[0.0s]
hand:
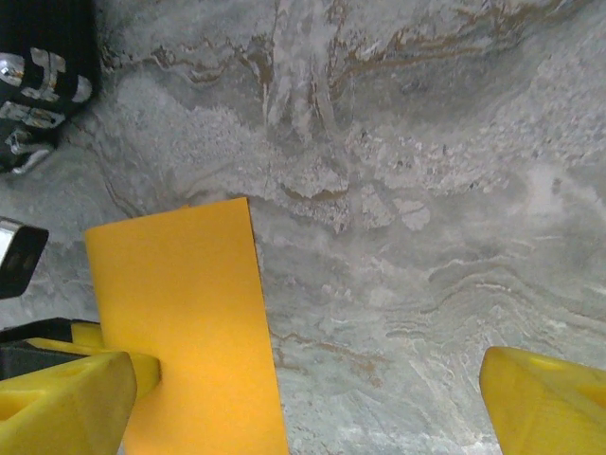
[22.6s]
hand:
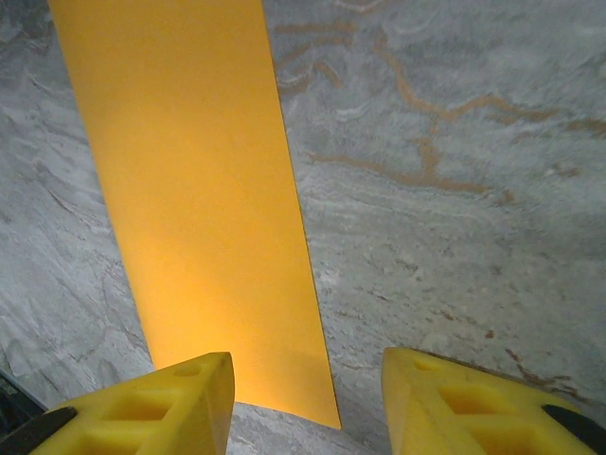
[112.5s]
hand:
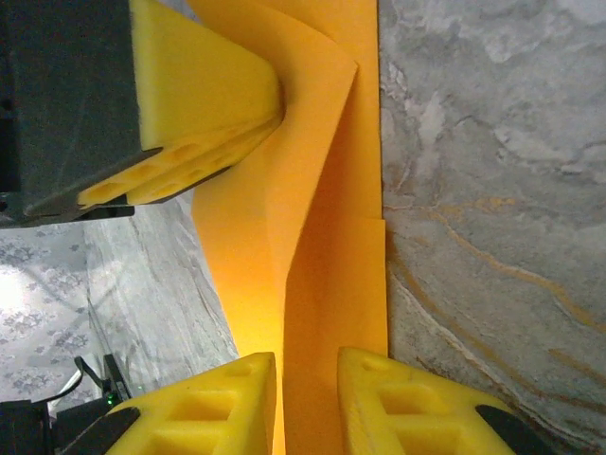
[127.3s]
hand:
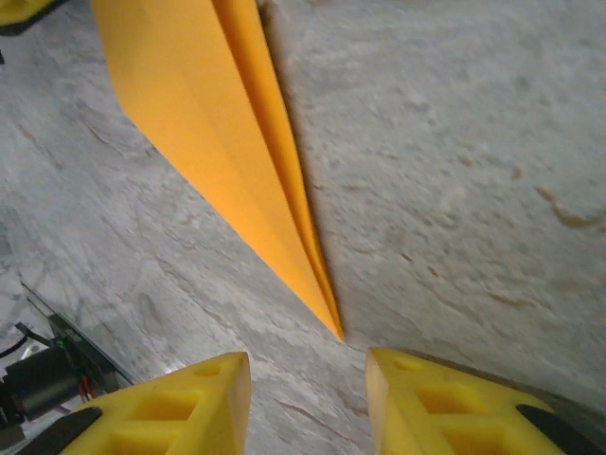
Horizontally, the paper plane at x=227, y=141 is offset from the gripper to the left.
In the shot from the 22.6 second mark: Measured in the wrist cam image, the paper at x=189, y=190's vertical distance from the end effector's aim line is 0.03 metres up.
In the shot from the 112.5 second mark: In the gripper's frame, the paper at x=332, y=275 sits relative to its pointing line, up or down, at 0.02 metres up.
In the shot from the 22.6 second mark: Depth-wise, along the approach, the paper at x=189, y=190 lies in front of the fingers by 0.05 metres.
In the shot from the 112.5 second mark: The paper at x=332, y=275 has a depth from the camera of 0.10 metres.
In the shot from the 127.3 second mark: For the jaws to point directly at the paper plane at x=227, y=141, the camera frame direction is up.
